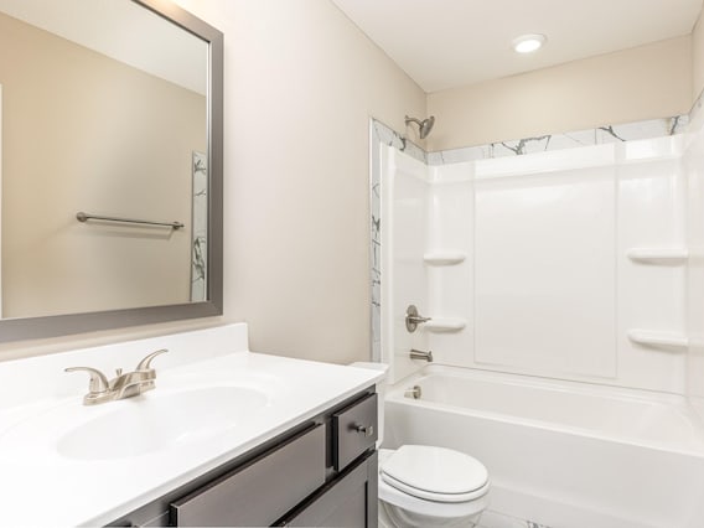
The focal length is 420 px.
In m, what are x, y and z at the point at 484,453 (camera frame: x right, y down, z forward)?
(0.62, 0.88, 1.93)

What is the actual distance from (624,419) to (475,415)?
94 centimetres

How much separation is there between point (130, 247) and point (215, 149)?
410 millimetres

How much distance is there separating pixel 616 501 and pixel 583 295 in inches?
43.7

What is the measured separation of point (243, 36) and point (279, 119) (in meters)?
0.30

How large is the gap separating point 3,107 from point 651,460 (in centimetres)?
234

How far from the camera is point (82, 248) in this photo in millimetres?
1041

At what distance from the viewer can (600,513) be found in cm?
170

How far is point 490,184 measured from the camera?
8.78ft

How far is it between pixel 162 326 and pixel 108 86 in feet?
2.17

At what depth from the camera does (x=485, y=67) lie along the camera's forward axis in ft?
8.40

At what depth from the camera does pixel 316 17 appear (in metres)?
1.85

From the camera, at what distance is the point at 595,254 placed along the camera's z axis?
2372 millimetres

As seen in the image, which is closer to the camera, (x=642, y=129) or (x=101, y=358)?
(x=101, y=358)

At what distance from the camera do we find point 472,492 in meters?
1.47

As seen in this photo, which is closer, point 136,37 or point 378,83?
point 136,37

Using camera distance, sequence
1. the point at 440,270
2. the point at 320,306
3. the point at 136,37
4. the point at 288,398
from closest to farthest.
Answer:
the point at 288,398
the point at 136,37
the point at 320,306
the point at 440,270

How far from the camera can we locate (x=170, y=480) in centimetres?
61

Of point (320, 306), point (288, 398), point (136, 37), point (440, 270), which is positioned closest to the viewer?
point (288, 398)

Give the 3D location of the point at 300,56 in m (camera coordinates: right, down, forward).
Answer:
(-0.21, -0.87, 1.74)

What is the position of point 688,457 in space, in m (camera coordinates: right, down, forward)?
(1.30, 0.75, 1.57)

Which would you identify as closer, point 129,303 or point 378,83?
point 129,303

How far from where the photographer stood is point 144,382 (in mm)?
1012
